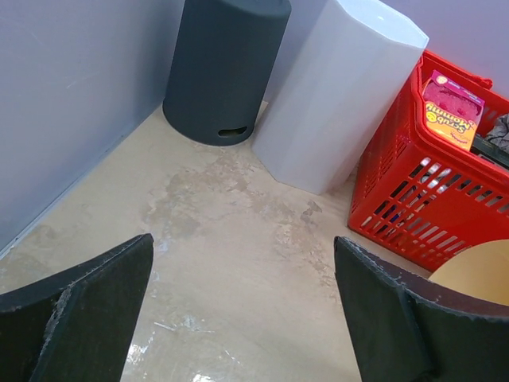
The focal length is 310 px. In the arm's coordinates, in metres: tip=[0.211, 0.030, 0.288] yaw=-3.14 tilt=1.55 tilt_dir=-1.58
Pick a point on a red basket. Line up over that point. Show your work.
Red basket: pixel (430, 200)
Going straight down, the gripper lands at: (175, 366)
Gap right in the picture ≈ 0.315 m
Gap up in the picture ≈ 0.204 m
Picture right, in the arm's axes = (cos(yaw), sin(yaw)) = (cos(-3.14), sin(-3.14)) = (-1.000, -0.002)
Picture up, in the arm's axes = (-sin(yaw), cos(yaw)) = (0.002, -1.000)
Move = gap right × picture right + gap up × picture up = 0.315 × (-1.000, -0.002) + 0.204 × (0.002, -1.000) = (-0.315, -0.205) m
Target = tip + move = (0.211, 0.030) + (-0.315, -0.205) = (-0.104, -0.175) m
Distance to move = √((-0.315)² + (-0.205)²) = 0.376 m
Lined up to begin with (within 0.02 m)? 0.376 ≥ 0.02, so no
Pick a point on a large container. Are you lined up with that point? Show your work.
Large container: pixel (363, 48)
Going straight down, the gripper lands at: (175, 366)
Gap right in the picture ≈ 0.159 m
Gap up in the picture ≈ 0.335 m
Picture right, in the arm's axes = (cos(yaw), sin(yaw)) = (cos(-3.14), sin(-3.14)) = (-1.000, -0.002)
Picture up, in the arm's axes = (-sin(yaw), cos(yaw)) = (0.002, -1.000)
Move = gap right × picture right + gap up × picture up = 0.159 × (-1.000, -0.002) + 0.335 × (0.002, -1.000) = (-0.158, -0.335) m
Target = tip + move = (0.211, 0.030) + (-0.158, -0.335) = (0.053, -0.305) m
Distance to move = √((-0.158)² + (-0.335)²) = 0.370 m
Lined up (within 0.02 m)? 0.370 ≥ 0.02, so no
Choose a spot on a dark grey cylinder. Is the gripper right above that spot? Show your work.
Dark grey cylinder: pixel (228, 41)
Going straight down, the gripper lands at: (175, 366)
Gap right in the picture ≈ -0.010 m (measured in the arm's xy plane; from this camera angle, the point appears right of the landing spot)
Gap up in the picture ≈ 0.383 m
Picture right, in the arm's axes = (cos(yaw), sin(yaw)) = (cos(-3.14), sin(-3.14)) = (-1.000, -0.002)
Picture up, in the arm's axes = (-sin(yaw), cos(yaw)) = (0.002, -1.000)
Move = gap right × picture right + gap up × picture up = -0.010 × (-1.000, -0.002) + 0.383 × (0.002, -1.000) = (0.011, -0.383) m
Target = tip + move = (0.211, 0.030) + (0.011, -0.383) = (0.222, -0.353) m
Distance to move = √(0.011² + (-0.383)²) = 0.383 m
Lined up (within 0.02 m)? 0.383 ≥ 0.02, so no
